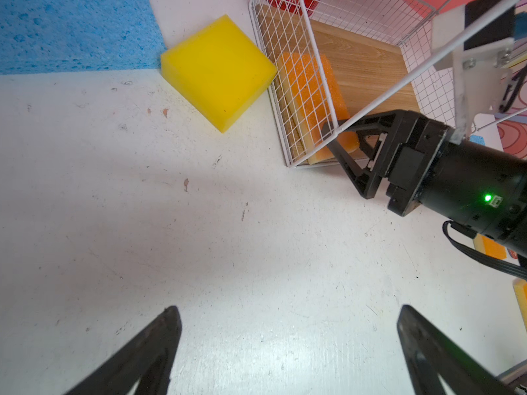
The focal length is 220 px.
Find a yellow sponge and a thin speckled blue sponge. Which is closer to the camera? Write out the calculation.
Yellow sponge: pixel (217, 67), depth ~ 20.3 cm
Thin speckled blue sponge: pixel (33, 36), depth ~ 15.3 cm
Depths: 15.3 < 20.3
Closer: thin speckled blue sponge
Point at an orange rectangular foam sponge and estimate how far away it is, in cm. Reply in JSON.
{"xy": [298, 73], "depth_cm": 23.1}
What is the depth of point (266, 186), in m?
0.23
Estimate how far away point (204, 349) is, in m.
0.17
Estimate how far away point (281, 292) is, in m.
0.21
